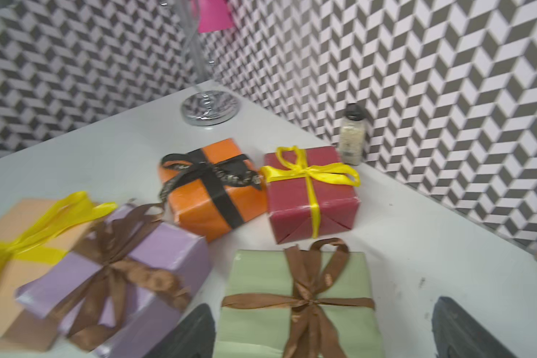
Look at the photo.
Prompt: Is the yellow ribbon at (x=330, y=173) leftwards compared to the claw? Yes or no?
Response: No

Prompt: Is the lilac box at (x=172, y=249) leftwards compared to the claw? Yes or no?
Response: Yes

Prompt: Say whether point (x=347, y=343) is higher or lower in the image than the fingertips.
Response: Lower

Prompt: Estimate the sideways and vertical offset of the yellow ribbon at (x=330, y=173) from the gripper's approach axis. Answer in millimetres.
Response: 45 millimetres to the right, 96 millimetres down

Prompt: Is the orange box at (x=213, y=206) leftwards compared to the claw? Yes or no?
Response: Yes

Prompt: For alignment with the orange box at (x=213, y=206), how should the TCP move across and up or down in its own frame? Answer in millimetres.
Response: 135 millimetres to the left, 122 millimetres down

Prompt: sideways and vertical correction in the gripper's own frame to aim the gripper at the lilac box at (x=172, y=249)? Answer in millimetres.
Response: 161 millimetres to the left, 125 millimetres down

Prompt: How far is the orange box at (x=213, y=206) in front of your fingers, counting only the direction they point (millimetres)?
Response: About 245 millimetres

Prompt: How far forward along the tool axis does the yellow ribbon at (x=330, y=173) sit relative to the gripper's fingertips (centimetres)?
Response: About 30.1 centimetres

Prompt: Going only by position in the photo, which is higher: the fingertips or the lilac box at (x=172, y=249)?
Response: The lilac box at (x=172, y=249)

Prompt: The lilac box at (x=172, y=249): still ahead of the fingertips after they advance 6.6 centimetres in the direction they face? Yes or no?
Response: Yes

